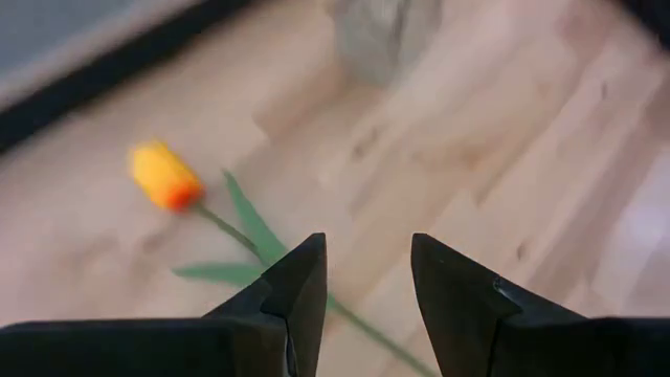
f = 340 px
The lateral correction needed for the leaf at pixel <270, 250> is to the left.
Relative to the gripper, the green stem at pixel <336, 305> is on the left.
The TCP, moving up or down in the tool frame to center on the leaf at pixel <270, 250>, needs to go 6.4 cm down.
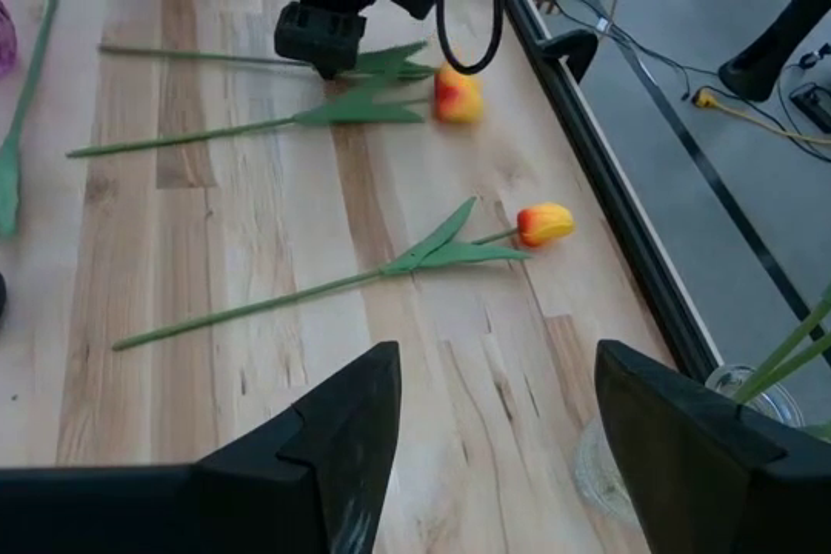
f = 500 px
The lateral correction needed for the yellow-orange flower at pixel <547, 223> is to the right.
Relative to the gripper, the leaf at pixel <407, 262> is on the left.
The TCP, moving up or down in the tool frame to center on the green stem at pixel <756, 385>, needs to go 6.4 cm down.
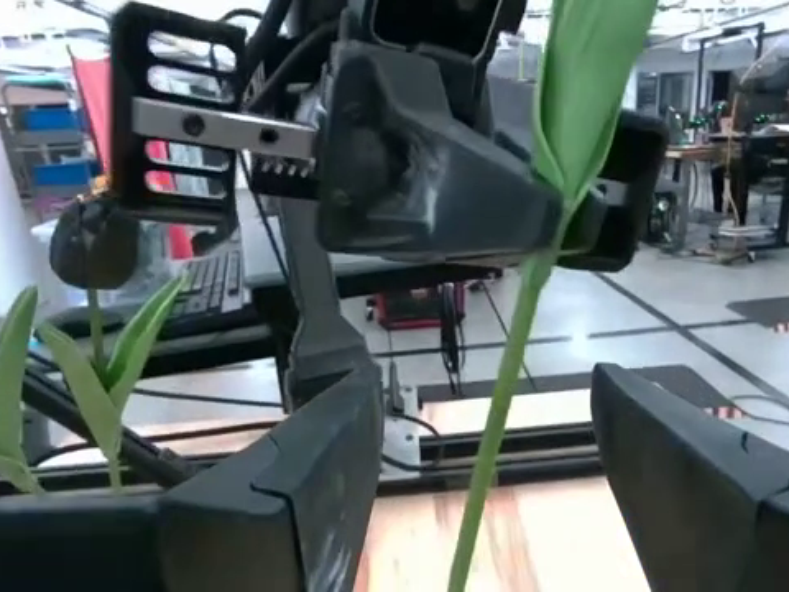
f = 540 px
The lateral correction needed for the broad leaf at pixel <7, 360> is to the left.
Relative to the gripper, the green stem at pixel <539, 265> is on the right.
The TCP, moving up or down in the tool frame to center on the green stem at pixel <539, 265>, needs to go 2.1 cm up.
